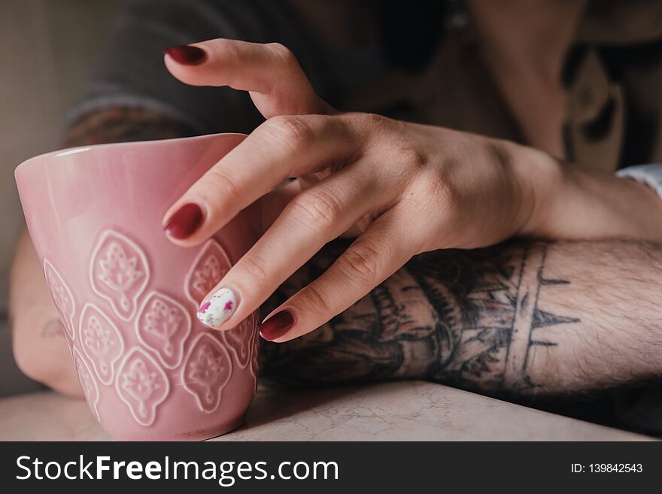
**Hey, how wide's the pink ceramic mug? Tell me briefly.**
Around 74 millimetres across.

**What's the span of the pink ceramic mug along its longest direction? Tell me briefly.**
Around 108 millimetres long.

